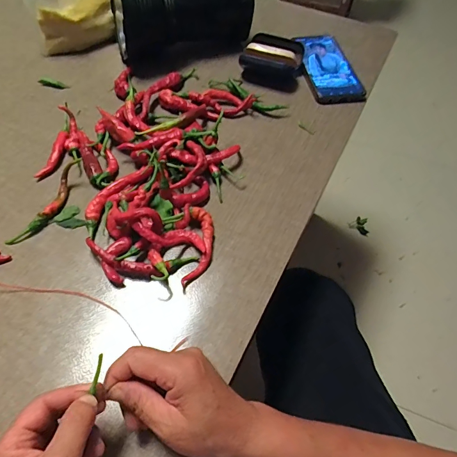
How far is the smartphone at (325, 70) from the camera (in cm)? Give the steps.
Edges: (318, 35), (344, 102)
Actual size parallel to the image plane ≈ 11.5 cm
Size in pixels = sqrt((344 - 318)^2 + (102 - 35)^2) = 72 px
Focal length ≈ 380 px
Distance from the camera = focal length * actual size / size in pixels = 380 * 11.5 / 72 = 60.7 cm
